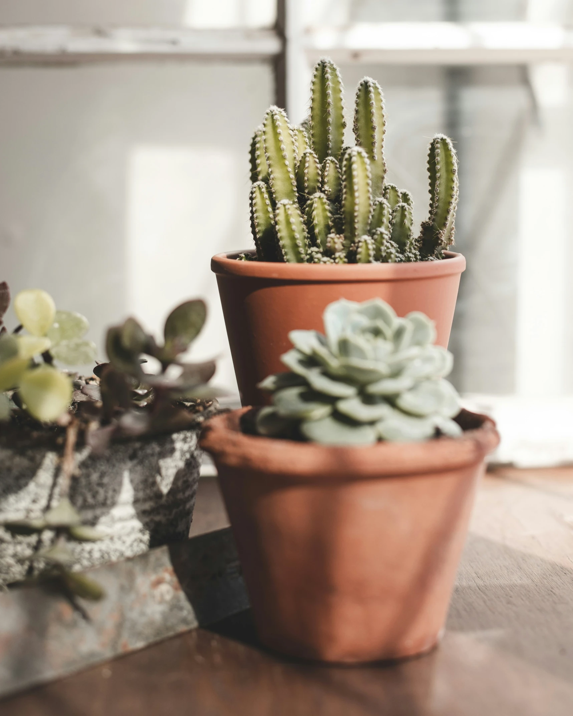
Question: Next: the succulent rosette or the green cactus stem at (441, 198), which is closer to the camera? Answer in a sentence.
Answer: Of the succulent rosette and the green cactus stem at (441, 198), the one in front from the camera's view is the succulent rosette.

Question: The clay pot rim at (343, 457) to the succulent rosette at (363, 380), how far (cm)? Answer in a sentence.
Answer: The distance of the clay pot rim at (343, 457) from the succulent rosette at (363, 380) is about 3.1 cm.

Question: What is the depth value of the clay pot rim at (343, 457) (cm)? Answer in a sentence.
Answer: Seen from the camera, the clay pot rim at (343, 457) lies at a depth of 40.3 cm.

Question: Is the second terracotta pot at (349, 535) at less than 30 cm from the camera?
Answer: no

Question: Find the real distance, not the image one, between point (370, 528) and the green cactus stem at (441, 198). In cm, please. Answer in a sentence.
Answer: distance from point (370, 528) to the green cactus stem at (441, 198) is roughly 21.2 cm

Question: Along the viewing direction, how far away is point (288, 517) (cm)? Tell me briefly.
Answer: The camera is separated from point (288, 517) by 41.4 cm.

